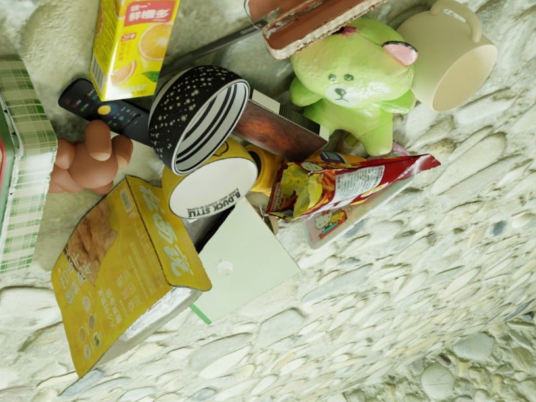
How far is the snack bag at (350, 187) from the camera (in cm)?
77.5
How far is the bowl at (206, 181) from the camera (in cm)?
73.9
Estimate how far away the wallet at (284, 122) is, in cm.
70.9
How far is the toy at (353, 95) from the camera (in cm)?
68.7
